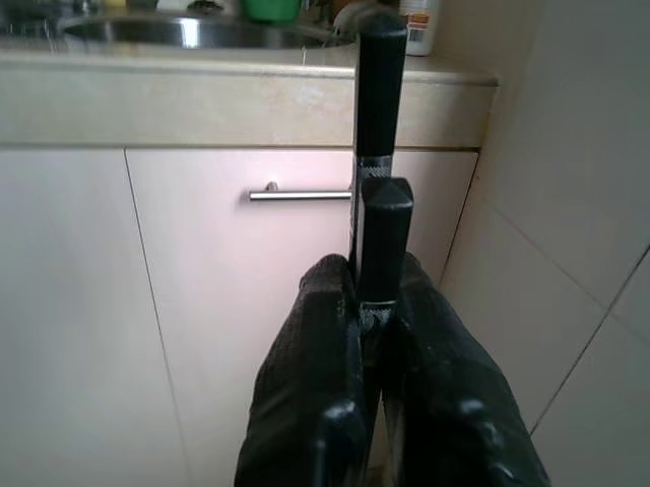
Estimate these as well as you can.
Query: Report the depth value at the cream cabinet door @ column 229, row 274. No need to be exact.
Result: 48 cm.
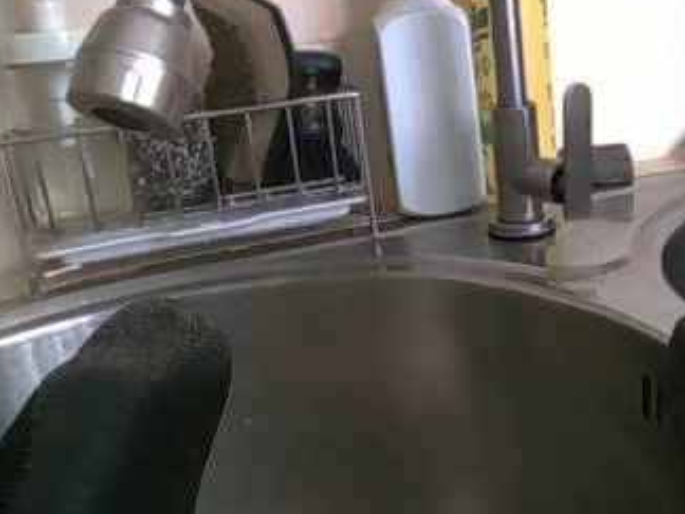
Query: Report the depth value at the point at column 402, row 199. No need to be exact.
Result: 51 cm.
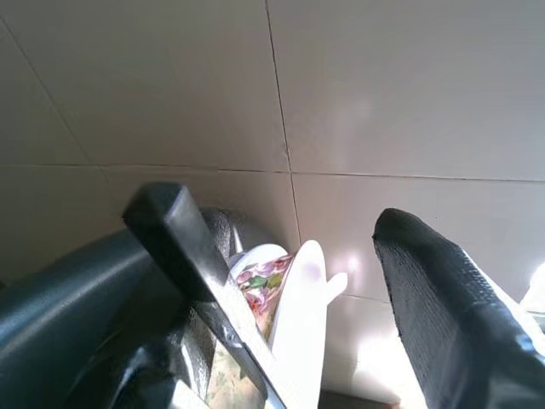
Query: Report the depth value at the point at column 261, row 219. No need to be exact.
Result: 42 cm.
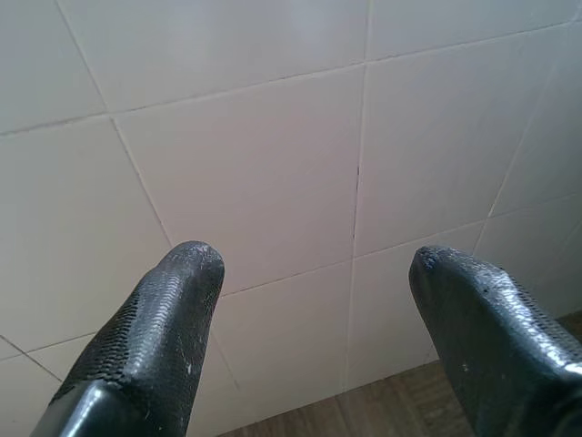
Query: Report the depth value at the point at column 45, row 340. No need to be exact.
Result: 40 cm.
